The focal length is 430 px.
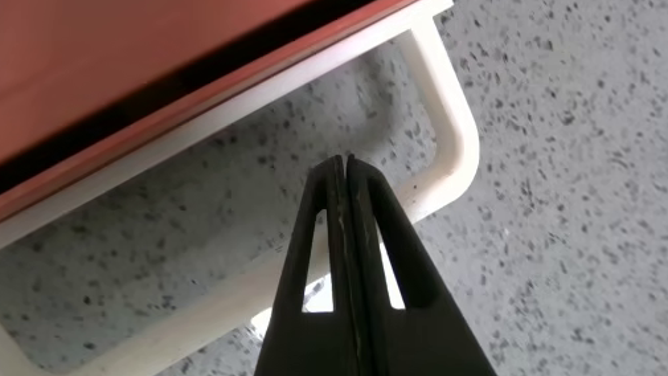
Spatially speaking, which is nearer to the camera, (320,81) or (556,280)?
(320,81)

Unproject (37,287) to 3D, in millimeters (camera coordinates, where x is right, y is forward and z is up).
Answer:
(-102, 139, -34)

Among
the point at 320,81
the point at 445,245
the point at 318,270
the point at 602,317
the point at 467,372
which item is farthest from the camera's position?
the point at 602,317

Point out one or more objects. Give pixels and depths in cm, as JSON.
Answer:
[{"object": "handle", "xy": [455, 129], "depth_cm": 12.4}]

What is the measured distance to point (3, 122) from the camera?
0.06 metres

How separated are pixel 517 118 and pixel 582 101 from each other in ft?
0.10

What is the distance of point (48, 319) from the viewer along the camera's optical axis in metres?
0.14

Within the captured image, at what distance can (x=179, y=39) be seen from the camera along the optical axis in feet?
0.23

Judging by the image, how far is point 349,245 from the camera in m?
0.09

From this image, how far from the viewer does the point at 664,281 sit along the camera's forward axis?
0.665 ft

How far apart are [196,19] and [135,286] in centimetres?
11.1

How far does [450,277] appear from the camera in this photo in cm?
17.6

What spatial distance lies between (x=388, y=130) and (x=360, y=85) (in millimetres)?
20

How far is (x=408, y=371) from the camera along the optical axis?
68 millimetres

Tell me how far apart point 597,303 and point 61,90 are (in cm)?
21.7

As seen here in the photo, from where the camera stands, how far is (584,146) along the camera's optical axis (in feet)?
0.60

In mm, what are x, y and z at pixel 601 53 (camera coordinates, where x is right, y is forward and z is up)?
(108, 179, 54)

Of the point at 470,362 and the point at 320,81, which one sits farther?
the point at 320,81
